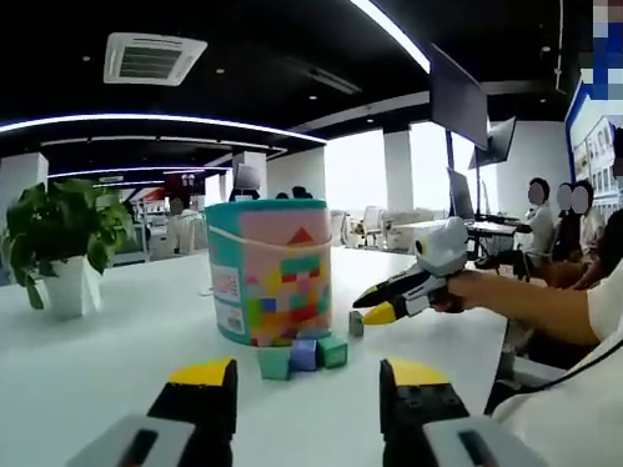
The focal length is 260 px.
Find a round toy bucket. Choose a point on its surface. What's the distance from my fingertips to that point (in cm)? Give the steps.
Where the fingertips would meet: pixel (297, 348), depth ≈ 12.4 cm
Round toy bucket: pixel (269, 244), depth ≈ 33.0 cm
Forward = object depth - fingertip depth = 33.0 - 12.4 = 20.6 cm
Right of the fingertips ≈ -3.9 cm
Down from the fingertips ≈ -5.5 cm
Straight-line distance = √(forward² + right² + down²) = √(20.6² + (-3.9)² + (-5.5)²) = 21.7 cm
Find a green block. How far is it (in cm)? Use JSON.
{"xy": [275, 358], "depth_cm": 27.4}
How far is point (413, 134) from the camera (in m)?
4.522
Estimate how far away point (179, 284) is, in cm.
68.3
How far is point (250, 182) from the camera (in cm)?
360.2
